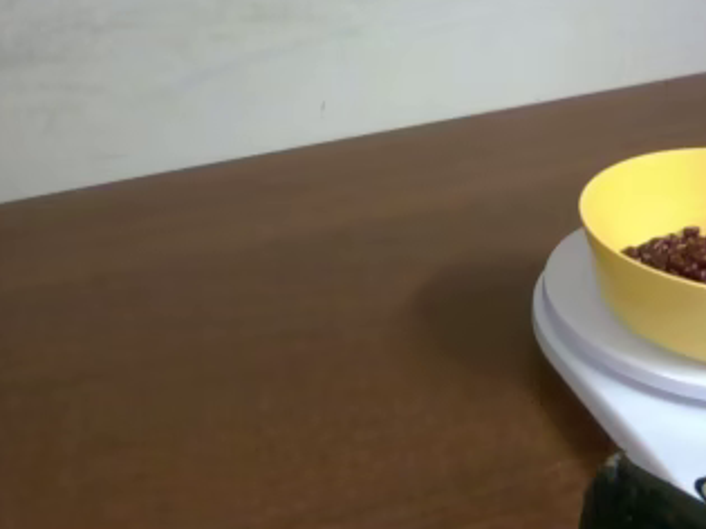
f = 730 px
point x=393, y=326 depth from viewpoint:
40.7 centimeters
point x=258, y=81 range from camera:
59.0 centimeters
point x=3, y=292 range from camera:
46.1 centimeters
